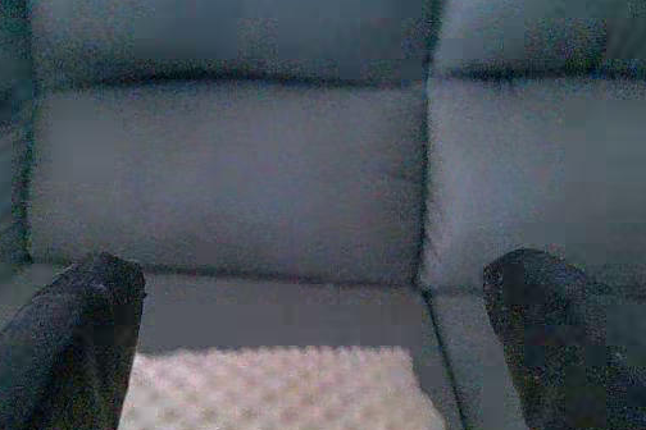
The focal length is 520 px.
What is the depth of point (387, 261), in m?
0.66
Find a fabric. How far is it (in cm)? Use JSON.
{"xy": [245, 178], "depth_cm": 65.4}
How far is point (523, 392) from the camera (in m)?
0.09
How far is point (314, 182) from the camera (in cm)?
65.4
